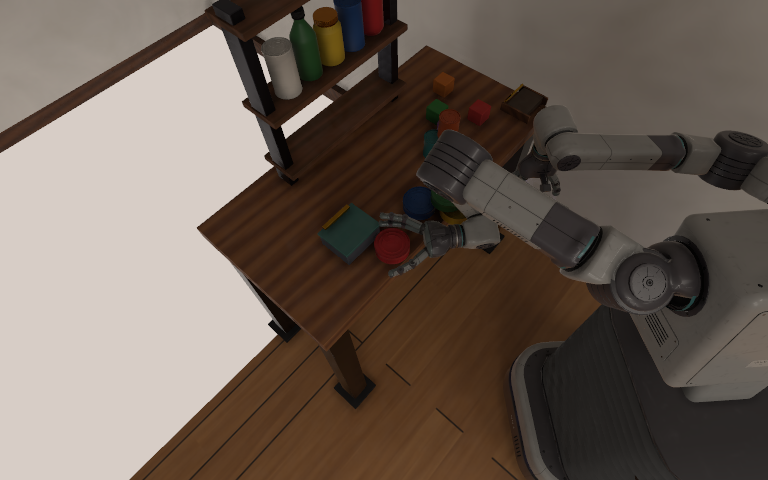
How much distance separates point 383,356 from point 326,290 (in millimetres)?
809

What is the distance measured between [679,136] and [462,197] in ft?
1.796

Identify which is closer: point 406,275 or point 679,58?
point 679,58

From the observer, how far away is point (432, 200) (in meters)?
1.158

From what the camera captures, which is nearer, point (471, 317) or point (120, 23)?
point (471, 317)

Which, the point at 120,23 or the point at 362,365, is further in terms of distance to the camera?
the point at 120,23

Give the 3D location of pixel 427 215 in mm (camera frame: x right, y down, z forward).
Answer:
(116, -66, 1170)

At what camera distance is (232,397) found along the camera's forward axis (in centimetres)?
174.2

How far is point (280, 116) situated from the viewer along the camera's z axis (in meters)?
1.022

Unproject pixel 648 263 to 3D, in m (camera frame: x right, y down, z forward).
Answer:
(0.401, 0.036, 0.664)

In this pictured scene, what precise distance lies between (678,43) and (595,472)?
115.5cm

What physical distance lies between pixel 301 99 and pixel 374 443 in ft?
4.128

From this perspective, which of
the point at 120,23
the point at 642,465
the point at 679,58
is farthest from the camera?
the point at 120,23

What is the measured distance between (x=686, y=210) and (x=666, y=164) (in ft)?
2.385

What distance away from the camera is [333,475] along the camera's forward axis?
1.590 m

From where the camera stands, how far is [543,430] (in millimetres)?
1406

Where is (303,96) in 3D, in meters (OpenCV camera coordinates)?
(-0.194, -0.346, 1.053)

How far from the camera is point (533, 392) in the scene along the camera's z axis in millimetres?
1465

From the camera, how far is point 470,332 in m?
1.839

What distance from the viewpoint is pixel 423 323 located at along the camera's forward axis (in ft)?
6.122

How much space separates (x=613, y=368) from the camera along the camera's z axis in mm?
997

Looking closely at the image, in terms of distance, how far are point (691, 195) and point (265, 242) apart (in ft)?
4.495

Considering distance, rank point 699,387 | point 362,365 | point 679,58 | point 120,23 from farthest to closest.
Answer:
point 120,23
point 362,365
point 679,58
point 699,387
